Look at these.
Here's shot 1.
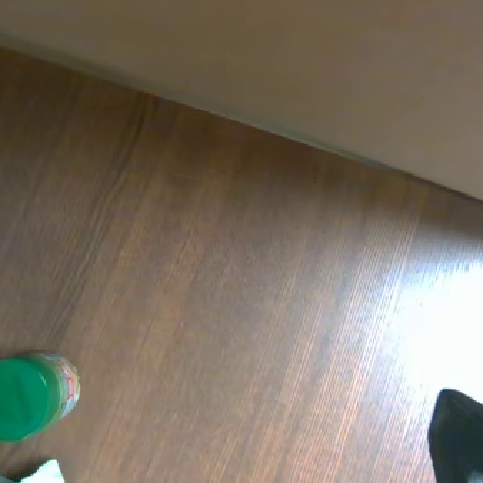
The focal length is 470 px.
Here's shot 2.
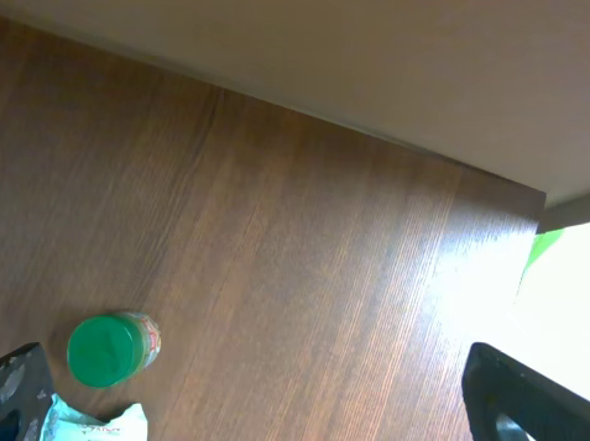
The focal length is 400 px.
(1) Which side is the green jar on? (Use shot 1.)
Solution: Left
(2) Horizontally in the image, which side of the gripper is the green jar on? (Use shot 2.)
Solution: Left
